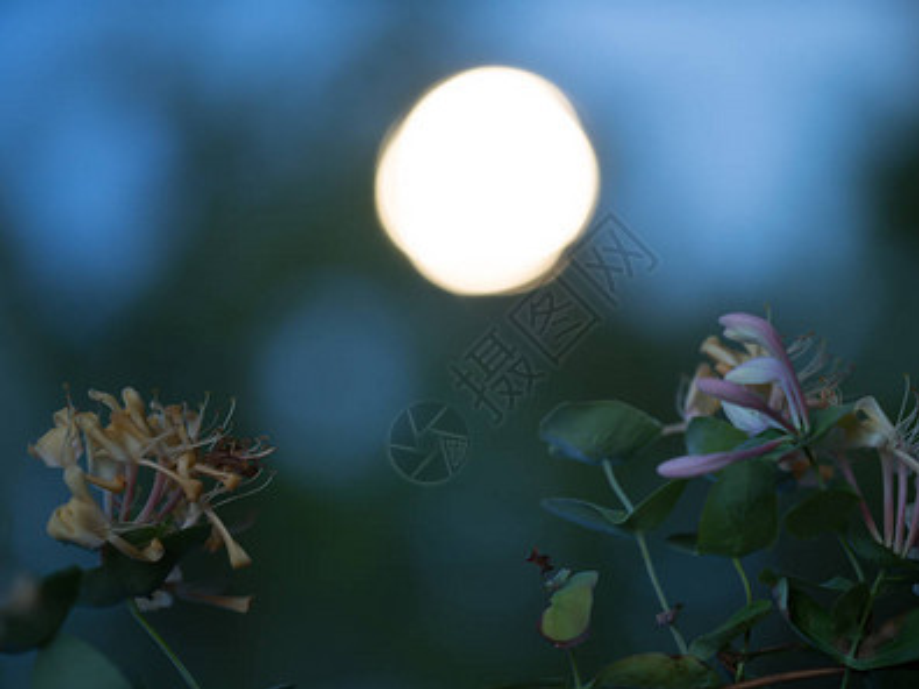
<question>Q: distance between the leaf pair near (x=850, y=627) and the pink honeysuckle flower near (x=715, y=459) in cm?</question>
<answer>6.9 centimetres.</answer>
<question>Depth reading at the pink honeysuckle flower near (x=715, y=459) in cm?</question>
<answer>40.8 centimetres.</answer>
